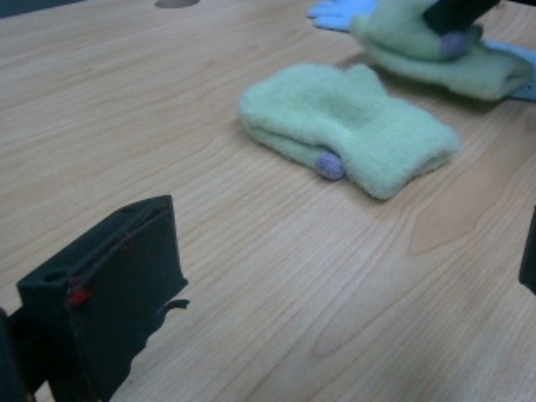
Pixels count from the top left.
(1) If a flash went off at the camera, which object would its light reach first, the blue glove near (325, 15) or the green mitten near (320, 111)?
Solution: The green mitten.
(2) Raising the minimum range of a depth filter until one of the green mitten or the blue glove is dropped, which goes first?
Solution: The green mitten.
